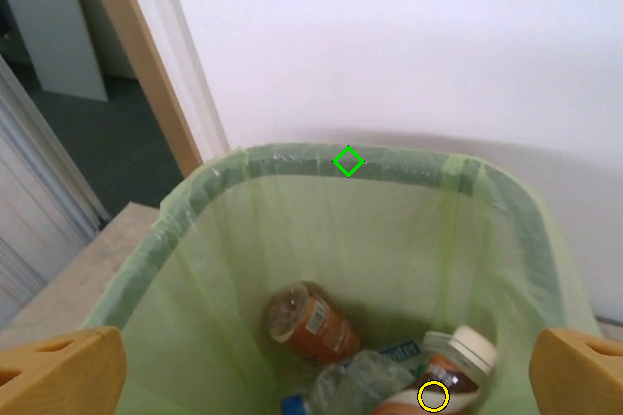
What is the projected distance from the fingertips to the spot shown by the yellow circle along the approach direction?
4.5 inches
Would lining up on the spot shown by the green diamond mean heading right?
yes
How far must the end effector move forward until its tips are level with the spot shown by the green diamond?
8.8 inches
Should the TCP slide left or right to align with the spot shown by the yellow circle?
right
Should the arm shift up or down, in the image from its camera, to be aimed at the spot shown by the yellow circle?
down
